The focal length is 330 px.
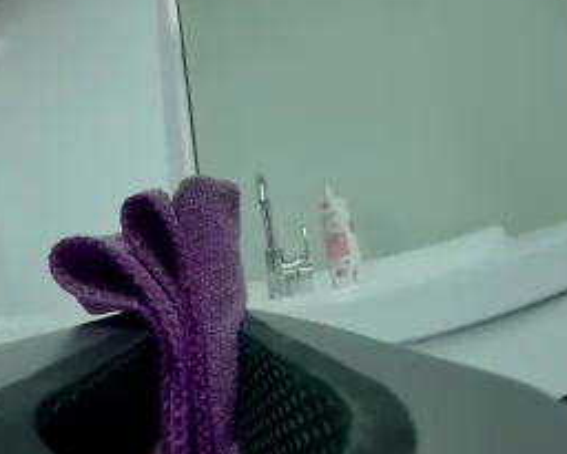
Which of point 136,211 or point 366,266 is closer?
point 136,211

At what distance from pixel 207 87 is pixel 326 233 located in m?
0.732

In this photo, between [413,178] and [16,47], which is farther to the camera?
[16,47]

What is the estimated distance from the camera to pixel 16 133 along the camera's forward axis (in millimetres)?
1052

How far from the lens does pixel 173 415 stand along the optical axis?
86 millimetres

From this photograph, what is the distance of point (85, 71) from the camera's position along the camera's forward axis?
1034 millimetres

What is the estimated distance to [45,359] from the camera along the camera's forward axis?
0.209 feet

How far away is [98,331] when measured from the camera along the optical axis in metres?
0.082

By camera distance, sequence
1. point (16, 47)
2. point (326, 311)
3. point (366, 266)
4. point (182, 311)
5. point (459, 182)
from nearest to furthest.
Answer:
point (182, 311) → point (326, 311) → point (366, 266) → point (459, 182) → point (16, 47)

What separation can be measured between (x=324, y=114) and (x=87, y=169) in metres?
0.801

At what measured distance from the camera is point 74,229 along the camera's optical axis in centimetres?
94.0

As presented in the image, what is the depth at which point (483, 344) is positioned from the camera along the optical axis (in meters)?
0.295

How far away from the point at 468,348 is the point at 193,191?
0.992 feet

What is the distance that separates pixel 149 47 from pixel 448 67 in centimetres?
102.5

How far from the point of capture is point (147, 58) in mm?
992

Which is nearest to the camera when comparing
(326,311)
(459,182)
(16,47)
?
(326,311)

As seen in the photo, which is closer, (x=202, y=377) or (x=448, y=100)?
(x=202, y=377)

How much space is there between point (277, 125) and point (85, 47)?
0.864 metres

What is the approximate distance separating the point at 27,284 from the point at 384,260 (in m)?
1.086

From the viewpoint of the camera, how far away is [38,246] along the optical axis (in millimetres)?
953

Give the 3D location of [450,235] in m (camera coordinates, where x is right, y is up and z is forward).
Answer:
(0.462, -0.037, 0.939)

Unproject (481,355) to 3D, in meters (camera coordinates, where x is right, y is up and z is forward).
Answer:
(0.177, -0.118, 0.294)

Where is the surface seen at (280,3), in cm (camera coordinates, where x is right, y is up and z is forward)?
(2.3, 84.9, 111.7)
